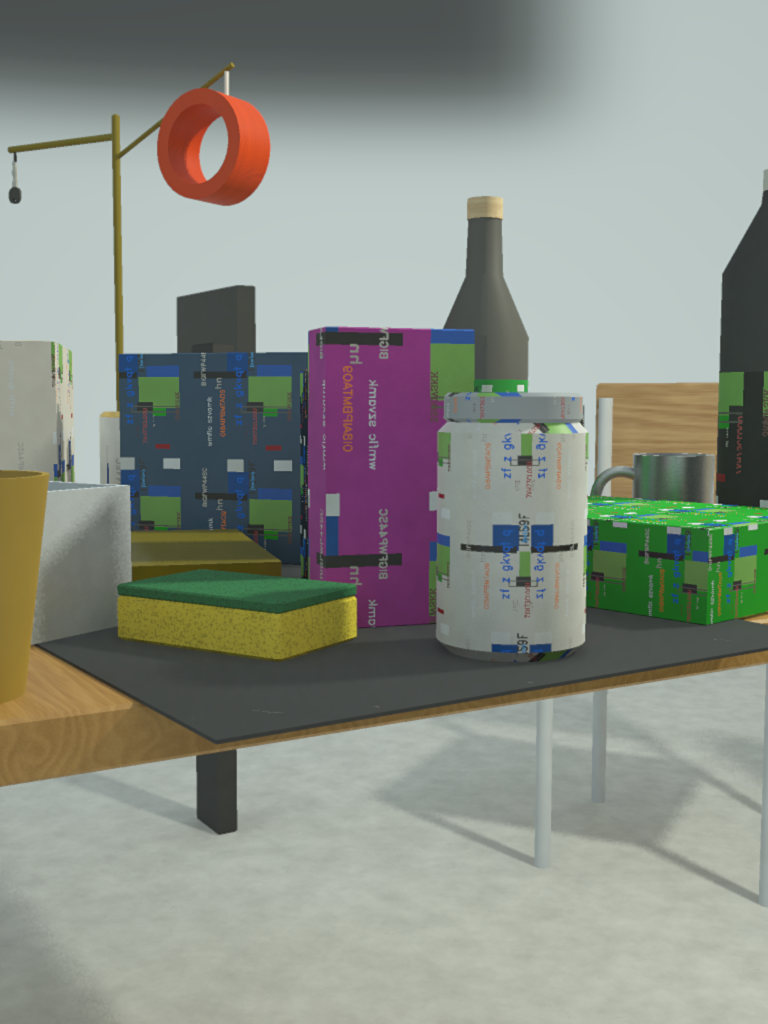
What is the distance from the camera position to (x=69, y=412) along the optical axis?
44.05 inches

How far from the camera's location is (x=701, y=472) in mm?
993

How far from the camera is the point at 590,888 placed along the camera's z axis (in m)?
2.003

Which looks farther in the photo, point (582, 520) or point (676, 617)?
point (676, 617)

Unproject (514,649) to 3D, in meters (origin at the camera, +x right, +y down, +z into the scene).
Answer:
(0.064, 0.068, 0.590)

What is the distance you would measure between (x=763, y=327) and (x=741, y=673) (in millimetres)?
2889

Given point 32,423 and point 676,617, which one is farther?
point 32,423

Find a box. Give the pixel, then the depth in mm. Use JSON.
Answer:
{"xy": [380, 462], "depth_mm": 680}

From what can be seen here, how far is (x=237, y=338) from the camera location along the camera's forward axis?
153.57 inches

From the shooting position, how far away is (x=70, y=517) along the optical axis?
65.5 centimetres

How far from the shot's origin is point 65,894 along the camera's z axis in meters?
1.972

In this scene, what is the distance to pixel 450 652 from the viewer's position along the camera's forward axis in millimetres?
620

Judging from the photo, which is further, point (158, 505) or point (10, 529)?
point (158, 505)

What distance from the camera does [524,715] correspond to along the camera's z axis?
3.113 meters

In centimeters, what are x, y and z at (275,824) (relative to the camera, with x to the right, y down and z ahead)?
(-20.9, 60.2, 230.3)

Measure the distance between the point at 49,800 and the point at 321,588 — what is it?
199.2 cm

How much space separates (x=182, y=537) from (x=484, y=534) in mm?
370

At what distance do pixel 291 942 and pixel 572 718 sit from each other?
143.4cm
